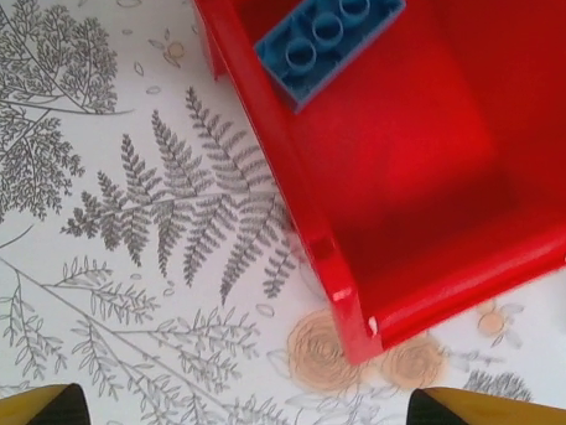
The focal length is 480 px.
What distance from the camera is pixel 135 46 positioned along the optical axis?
22.6 cm

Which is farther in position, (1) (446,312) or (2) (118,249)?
(2) (118,249)

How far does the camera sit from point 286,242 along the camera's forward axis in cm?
22.9

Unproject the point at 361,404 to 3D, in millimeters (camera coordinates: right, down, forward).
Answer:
(37, 92, 230)

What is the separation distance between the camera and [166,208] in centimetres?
22.5

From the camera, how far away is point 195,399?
8.81 inches

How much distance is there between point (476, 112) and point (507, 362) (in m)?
0.122

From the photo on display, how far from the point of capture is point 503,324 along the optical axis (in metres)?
0.237

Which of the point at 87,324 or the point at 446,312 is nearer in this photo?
the point at 446,312

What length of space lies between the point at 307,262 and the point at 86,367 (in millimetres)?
116

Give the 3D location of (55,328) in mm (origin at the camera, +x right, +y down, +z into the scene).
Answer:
(-108, 55, 219)

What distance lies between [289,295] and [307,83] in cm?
9.7

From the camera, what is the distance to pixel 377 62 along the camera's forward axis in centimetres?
23.3

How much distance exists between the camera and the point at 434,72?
236 millimetres

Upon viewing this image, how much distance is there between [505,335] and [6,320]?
0.239 meters

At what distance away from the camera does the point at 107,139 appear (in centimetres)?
22.4

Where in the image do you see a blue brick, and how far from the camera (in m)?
[330, 30], 0.215 m
